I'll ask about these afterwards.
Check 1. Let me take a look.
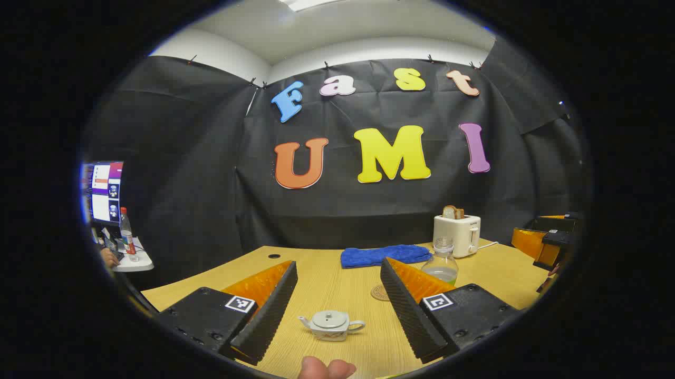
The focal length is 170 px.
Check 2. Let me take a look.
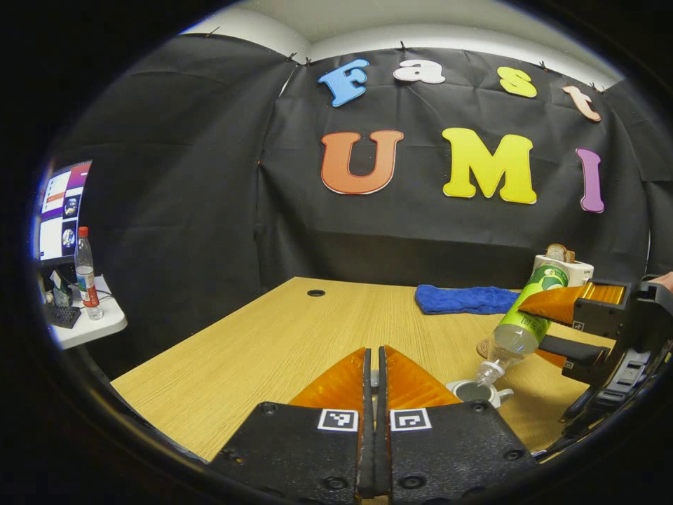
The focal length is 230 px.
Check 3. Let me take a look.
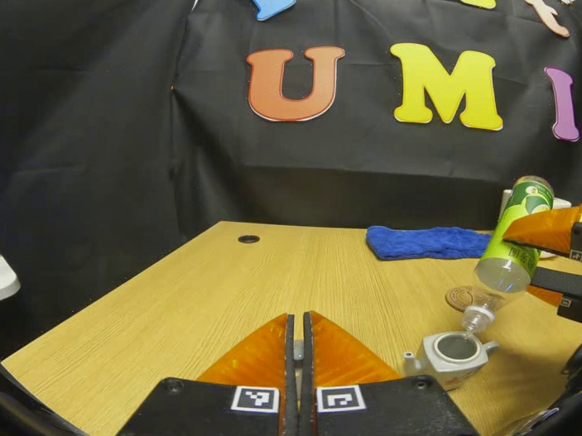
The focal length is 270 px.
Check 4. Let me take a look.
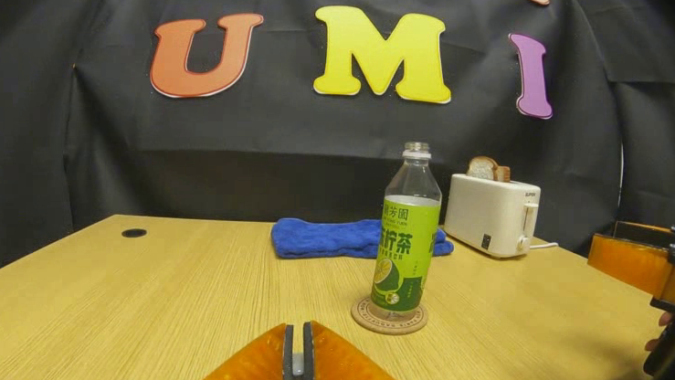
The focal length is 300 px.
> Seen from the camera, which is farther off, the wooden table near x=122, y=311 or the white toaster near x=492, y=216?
white toaster
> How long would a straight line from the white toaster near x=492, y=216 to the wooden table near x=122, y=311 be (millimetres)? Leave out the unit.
593
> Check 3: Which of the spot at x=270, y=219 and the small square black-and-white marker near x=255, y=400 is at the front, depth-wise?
small square black-and-white marker near x=255, y=400
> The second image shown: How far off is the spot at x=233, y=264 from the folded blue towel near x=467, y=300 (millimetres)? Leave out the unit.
815
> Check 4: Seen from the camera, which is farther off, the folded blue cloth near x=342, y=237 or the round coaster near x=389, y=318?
folded blue cloth
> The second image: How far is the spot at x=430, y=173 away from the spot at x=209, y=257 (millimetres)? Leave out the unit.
848
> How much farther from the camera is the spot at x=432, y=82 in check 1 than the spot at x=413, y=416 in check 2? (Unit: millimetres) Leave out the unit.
663
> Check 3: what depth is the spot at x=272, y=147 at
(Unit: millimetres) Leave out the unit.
767
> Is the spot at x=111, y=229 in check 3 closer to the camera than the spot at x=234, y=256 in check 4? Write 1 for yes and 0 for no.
0
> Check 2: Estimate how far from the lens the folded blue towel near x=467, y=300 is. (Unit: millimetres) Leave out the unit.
508
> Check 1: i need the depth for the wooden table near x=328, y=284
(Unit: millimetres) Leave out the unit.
414
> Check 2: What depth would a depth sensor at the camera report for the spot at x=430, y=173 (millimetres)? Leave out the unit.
672
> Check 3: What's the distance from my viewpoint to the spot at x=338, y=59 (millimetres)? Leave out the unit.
676
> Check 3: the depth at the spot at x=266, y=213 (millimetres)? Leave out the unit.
832
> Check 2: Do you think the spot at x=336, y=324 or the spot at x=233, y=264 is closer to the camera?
spot at x=336, y=324
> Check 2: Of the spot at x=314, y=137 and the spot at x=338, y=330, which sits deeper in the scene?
spot at x=314, y=137
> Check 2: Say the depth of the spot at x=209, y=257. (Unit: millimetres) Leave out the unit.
732
